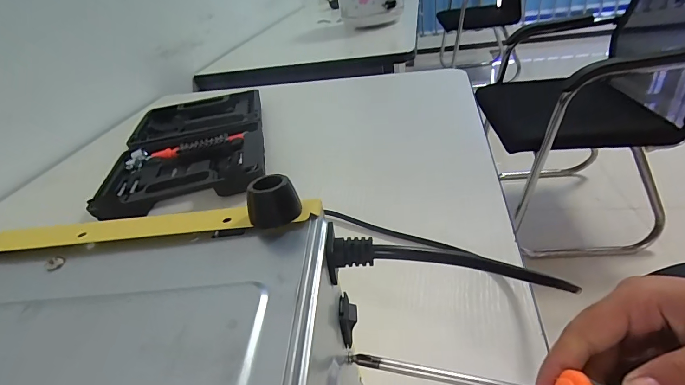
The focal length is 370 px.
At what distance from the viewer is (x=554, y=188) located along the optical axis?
158.8 cm

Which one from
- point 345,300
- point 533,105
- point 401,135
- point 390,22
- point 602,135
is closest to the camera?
point 345,300

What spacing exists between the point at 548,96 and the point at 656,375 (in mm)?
1378

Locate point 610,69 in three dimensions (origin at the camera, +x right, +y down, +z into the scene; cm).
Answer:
(62.8, -28.8, 86.1)

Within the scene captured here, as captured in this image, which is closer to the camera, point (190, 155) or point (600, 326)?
point (600, 326)

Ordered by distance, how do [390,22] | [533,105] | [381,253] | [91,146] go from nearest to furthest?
[381,253] < [91,146] < [390,22] < [533,105]

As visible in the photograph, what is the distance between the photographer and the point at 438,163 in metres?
0.969

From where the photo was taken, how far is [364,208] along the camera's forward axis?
1040mm

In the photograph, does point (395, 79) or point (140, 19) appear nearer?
point (395, 79)

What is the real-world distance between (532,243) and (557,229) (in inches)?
4.64

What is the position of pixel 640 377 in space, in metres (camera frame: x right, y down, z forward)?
(0.127, 0.079, 0.157)

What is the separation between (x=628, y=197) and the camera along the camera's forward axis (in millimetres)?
1429

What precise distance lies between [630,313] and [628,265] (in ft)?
4.471

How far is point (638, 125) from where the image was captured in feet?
3.382

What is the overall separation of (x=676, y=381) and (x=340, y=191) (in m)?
0.878

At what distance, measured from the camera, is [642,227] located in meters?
1.459

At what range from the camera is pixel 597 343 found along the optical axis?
0.178 m

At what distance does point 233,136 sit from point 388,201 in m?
0.571

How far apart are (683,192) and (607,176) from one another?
0.261m

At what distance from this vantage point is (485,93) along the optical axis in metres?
1.433

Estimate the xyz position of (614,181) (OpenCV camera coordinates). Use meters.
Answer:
(1.164, -0.049, 1.572)

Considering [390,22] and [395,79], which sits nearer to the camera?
[395,79]

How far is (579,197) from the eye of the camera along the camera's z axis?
158.0 centimetres
